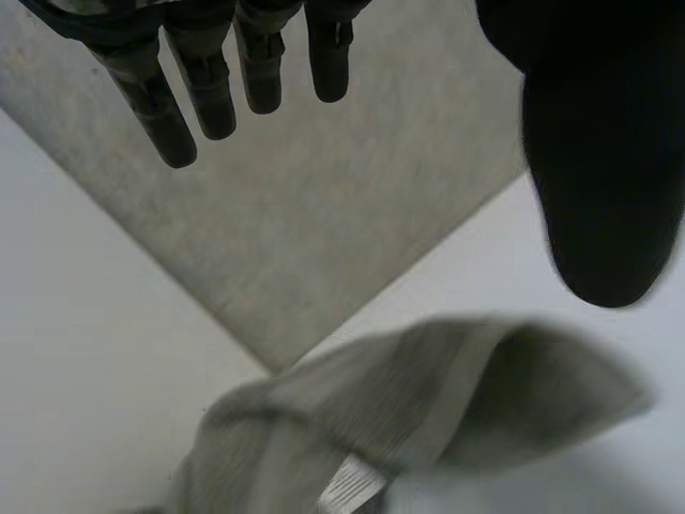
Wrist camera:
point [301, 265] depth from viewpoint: 60.0 centimeters
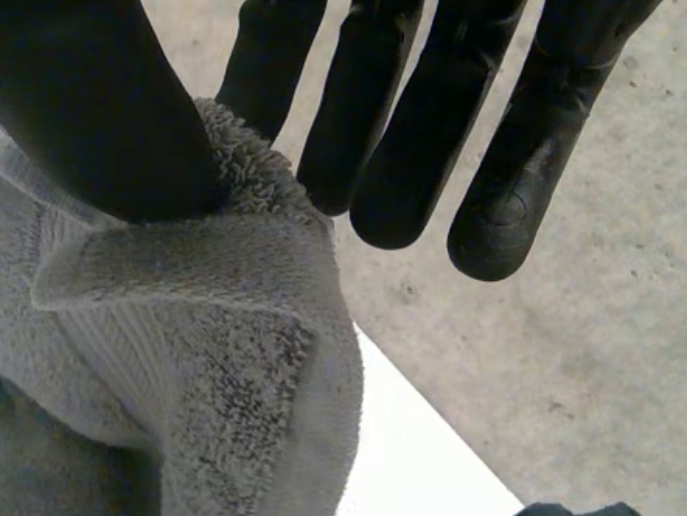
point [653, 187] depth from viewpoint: 62.4 centimeters
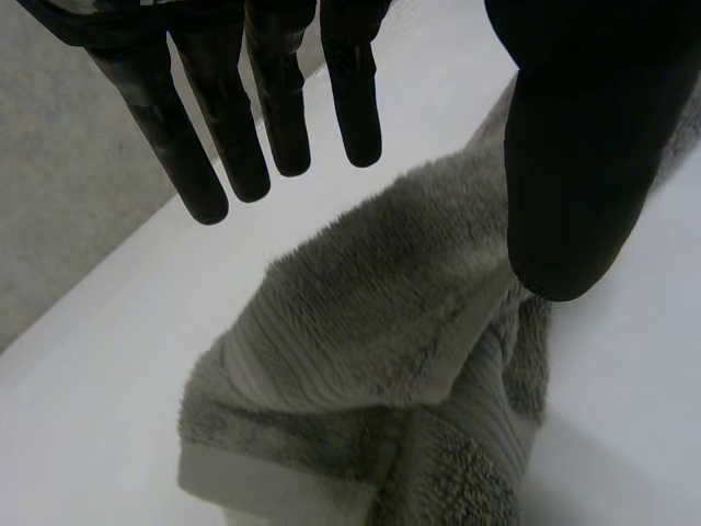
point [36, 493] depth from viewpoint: 33.2 centimeters
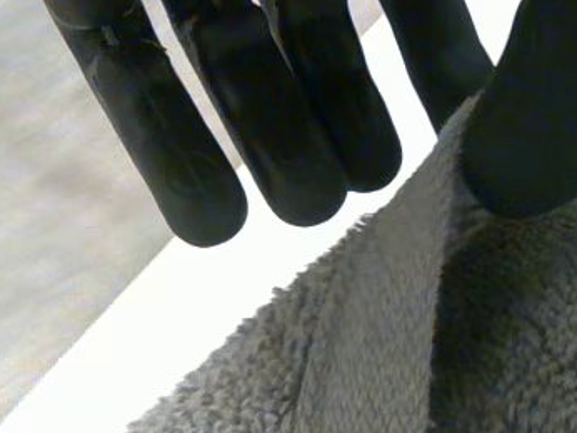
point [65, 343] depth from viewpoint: 60.8 centimeters
